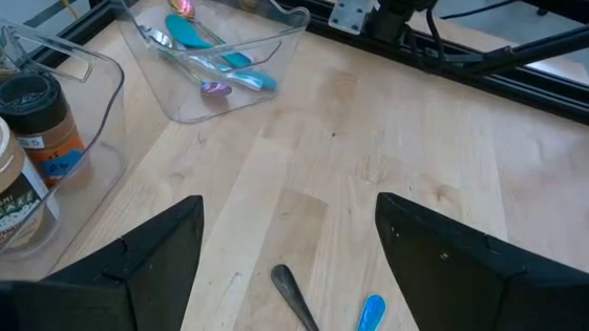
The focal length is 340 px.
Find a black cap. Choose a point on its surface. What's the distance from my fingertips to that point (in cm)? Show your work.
Where the fingertips would meet: pixel (287, 204), depth ≈ 11.0 cm
Black cap: pixel (27, 100), depth ≈ 23.5 cm
Forward = object depth - fingertip depth = 23.5 - 11.0 = 12.5 cm
Right of the fingertips ≈ -16.9 cm
Down from the fingertips ≈ -5.0 cm
Distance = √(forward² + right² + down²) = √(12.5² + (-16.9)² + (-5.0)²) = 21.6 cm
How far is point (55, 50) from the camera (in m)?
0.38
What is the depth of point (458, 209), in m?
0.36
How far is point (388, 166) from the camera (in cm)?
38.0
